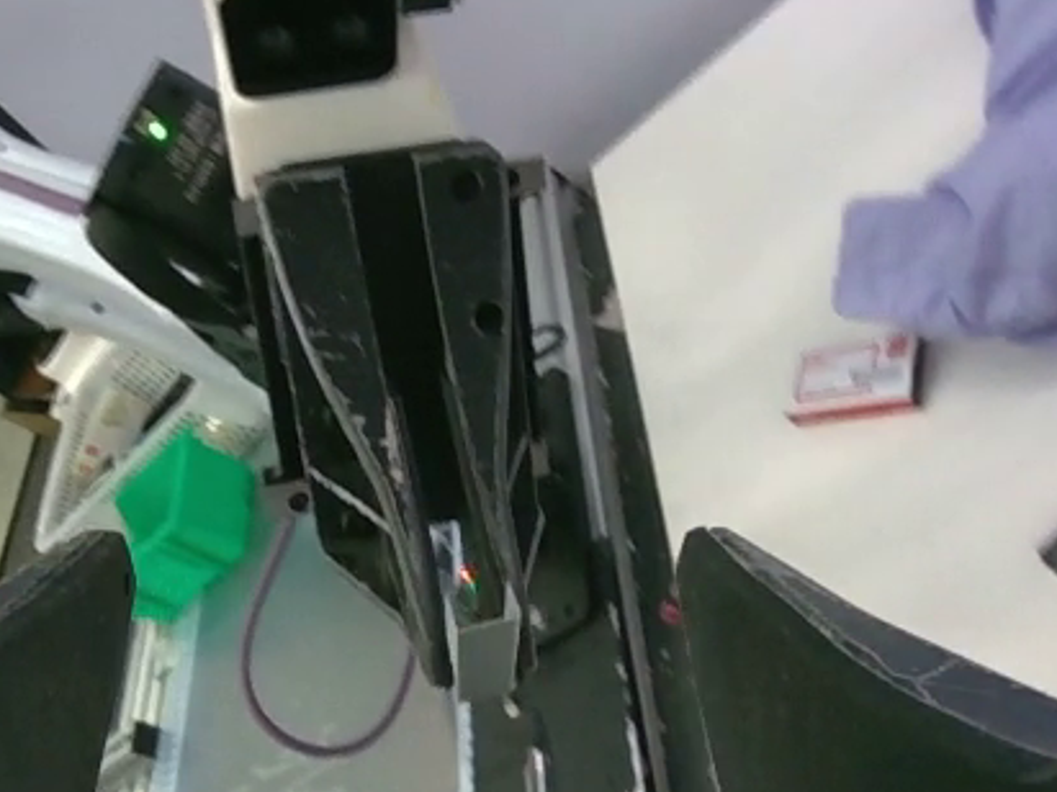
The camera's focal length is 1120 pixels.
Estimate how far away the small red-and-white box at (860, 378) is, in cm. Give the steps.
True size ≈ 6.1 cm
Endpoints: (797, 389), (918, 369)
Size in the image = sqrt((918 - 797)^2 + (389 - 369)^2) = 123 px
Depth = focal length * true size / size in the image = 1120 * 6.1 / 123 = 55.5 cm
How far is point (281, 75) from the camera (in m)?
0.27
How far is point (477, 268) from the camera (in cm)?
26.9
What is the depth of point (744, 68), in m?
0.74
